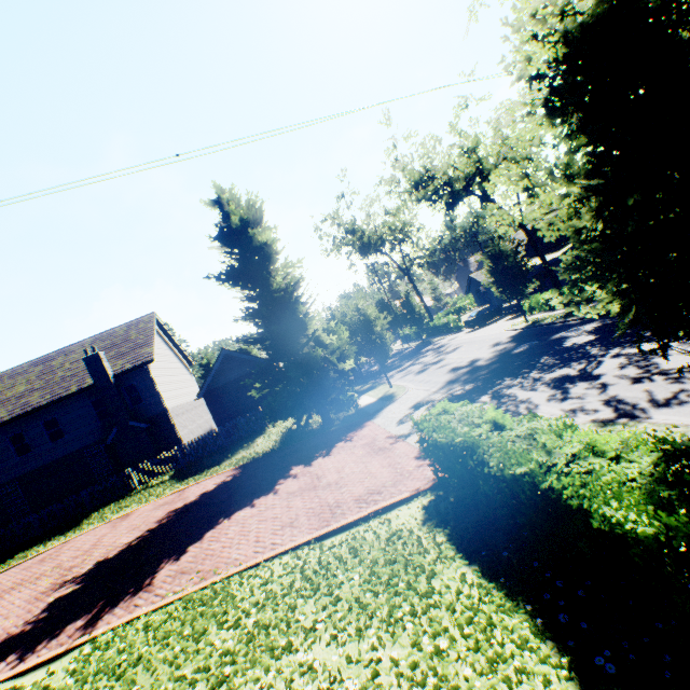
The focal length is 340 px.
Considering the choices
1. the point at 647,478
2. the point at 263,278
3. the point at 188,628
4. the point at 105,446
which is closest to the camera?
the point at 647,478

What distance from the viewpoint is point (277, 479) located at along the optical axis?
511 inches

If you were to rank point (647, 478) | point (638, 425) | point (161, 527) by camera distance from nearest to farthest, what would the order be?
1. point (647, 478)
2. point (638, 425)
3. point (161, 527)

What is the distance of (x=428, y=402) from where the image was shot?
15.8 meters

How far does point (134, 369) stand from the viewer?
22609 mm

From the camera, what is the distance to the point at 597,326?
52.1ft

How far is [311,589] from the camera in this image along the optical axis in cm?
596

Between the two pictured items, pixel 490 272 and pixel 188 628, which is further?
pixel 490 272

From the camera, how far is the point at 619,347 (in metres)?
12.0

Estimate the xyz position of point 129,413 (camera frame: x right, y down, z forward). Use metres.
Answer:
(-14.02, 4.46, 22.48)

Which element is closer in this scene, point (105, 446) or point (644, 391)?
point (644, 391)

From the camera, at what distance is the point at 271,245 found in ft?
59.8

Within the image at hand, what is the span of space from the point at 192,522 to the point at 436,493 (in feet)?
27.0

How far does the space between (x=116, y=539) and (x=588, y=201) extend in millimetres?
16439

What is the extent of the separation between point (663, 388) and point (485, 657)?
7803 millimetres

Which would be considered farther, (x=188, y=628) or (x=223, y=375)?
(x=223, y=375)

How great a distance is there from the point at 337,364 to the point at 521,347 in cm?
974

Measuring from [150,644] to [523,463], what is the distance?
693 centimetres

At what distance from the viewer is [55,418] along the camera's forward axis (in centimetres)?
2238

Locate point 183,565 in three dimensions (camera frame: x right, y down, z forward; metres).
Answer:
(-3.99, 5.46, 8.55)

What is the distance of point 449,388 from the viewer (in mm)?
16641

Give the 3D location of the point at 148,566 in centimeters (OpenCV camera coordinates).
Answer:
(-524, 591, 920)

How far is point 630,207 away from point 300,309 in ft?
48.9
